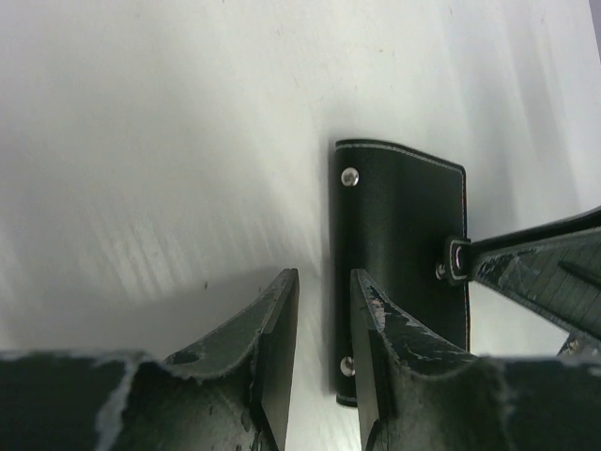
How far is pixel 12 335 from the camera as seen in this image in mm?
104

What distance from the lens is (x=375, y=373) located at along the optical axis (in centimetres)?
7.9

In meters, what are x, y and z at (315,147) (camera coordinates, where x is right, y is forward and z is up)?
(0.007, 0.165, 0.031)

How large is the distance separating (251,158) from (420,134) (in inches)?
4.01

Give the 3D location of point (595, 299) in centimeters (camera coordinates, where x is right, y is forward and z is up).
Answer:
(12.2, 15.8, -3.0)

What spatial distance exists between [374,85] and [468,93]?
83 millimetres

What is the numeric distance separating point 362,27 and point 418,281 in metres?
0.119

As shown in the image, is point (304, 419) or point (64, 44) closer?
point (64, 44)

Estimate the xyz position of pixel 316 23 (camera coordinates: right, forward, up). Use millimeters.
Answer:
(7, 169, 85)

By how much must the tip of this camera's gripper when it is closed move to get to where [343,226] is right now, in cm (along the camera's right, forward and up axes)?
(0.9, 1.2, 1.8)

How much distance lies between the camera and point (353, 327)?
0.139m

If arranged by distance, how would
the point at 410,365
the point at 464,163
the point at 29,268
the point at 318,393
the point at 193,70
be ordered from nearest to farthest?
the point at 410,365
the point at 29,268
the point at 193,70
the point at 318,393
the point at 464,163

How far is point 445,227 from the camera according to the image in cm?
18.6

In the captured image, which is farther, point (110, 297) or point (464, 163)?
point (464, 163)

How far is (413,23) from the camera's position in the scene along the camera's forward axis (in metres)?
0.210

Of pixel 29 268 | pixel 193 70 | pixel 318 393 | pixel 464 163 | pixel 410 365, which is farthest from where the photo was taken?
pixel 464 163

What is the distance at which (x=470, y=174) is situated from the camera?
9.17 inches

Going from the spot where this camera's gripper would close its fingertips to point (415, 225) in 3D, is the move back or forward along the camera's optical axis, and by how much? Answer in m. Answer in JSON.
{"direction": "forward", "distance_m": 0.025}

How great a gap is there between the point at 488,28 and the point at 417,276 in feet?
0.619

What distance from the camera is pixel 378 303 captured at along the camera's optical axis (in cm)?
10.5

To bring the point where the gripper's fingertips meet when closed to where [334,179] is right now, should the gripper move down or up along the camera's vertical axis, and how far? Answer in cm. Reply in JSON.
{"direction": "up", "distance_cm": 3.8}

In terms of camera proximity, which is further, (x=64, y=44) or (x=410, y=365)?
(x=64, y=44)

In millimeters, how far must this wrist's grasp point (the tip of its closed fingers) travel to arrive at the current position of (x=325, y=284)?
15

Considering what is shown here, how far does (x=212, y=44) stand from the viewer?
0.461 ft

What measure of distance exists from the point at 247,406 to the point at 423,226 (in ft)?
0.432

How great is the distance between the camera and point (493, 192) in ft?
0.812
